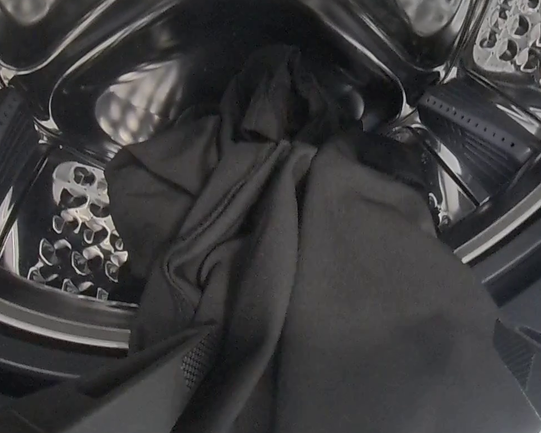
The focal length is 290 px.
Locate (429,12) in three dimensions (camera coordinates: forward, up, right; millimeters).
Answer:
(221, 210, 153)

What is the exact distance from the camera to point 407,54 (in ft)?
0.792

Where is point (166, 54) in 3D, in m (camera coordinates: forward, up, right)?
(0.217, 0.127, -0.091)

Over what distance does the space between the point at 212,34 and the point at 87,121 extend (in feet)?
0.485

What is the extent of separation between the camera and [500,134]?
0.163m

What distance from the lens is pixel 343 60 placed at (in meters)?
0.242

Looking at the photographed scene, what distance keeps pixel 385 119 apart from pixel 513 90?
14.6 cm

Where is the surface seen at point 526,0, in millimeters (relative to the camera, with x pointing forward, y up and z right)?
(142, 188, 212)

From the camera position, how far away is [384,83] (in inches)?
10.43

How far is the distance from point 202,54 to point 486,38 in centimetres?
27.4

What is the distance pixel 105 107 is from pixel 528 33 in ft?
1.285

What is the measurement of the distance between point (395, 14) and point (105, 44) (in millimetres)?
254

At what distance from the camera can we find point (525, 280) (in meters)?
0.096

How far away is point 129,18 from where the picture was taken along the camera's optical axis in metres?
0.184

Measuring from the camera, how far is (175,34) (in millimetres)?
202

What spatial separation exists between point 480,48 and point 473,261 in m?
0.245

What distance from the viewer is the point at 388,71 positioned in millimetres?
253

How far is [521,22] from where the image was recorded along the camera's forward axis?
0.155m
